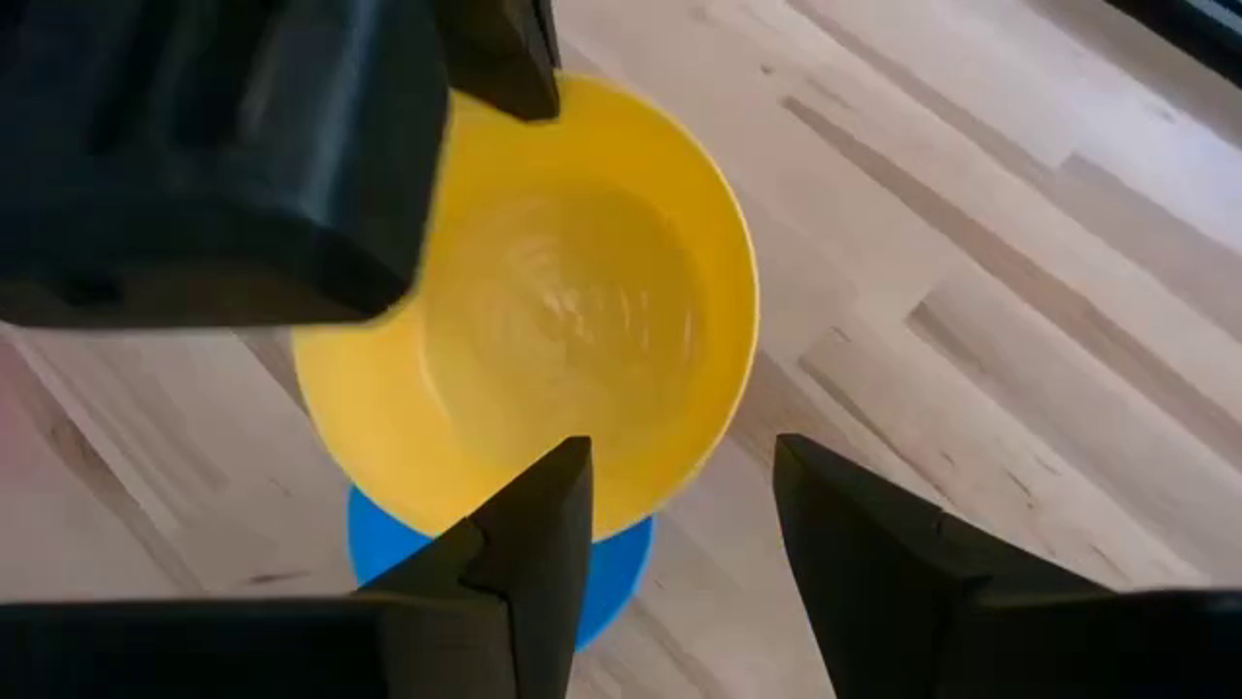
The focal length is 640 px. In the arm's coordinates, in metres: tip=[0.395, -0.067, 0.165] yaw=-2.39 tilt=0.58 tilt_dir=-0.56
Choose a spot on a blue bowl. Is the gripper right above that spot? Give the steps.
Blue bowl: at (385, 542)
Where the gripper would land: (705, 465)
Gap right in the image ≈ -0.133 m
Gap up in the image ≈ -0.029 m
Image right, in the arm's axes = (cos(yaw), sin(yaw)) = (cos(-2.39), sin(-2.39)) = (-0.731, -0.683)
Image up, in the arm's axes = (-sin(yaw), cos(yaw)) = (0.683, -0.731)
Move = gap right · image right + gap up · image up = -0.133 · (-0.731, -0.683) + (-0.029) · (0.683, -0.731) = (0.077, 0.112) m
Target = tip + move = (0.395, -0.067) + (0.077, 0.112) = (0.472, 0.045) m
Distance to move = √(0.077² + 0.112²) = 0.136 m
Lined up (within 0.02 m)? 0.136 ≥ 0.02, so no
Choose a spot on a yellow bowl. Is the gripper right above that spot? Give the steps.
Yellow bowl: at (571, 331)
Where the gripper would land: (705, 465)
Gap right in the image ≈ -0.040 m
Gap up in the image ≈ 0.040 m
Image right, in the arm's axes = (cos(yaw), sin(yaw)) = (cos(-2.39), sin(-2.39)) = (-0.731, -0.683)
Image up, in the arm's axes = (-sin(yaw), cos(yaw)) = (0.683, -0.731)
Move = gap right · image right + gap up · image up = -0.040 · (-0.731, -0.683) + 0.040 · (0.683, -0.731) = (0.057, -0.002) m
Target = tip + move = (0.395, -0.067) + (0.057, -0.002) = (0.452, -0.069) m
Distance to move = √(0.057² + (-0.002)²) = 0.057 m
Lined up (within 0.02 m)? 0.057 ≥ 0.02, so no
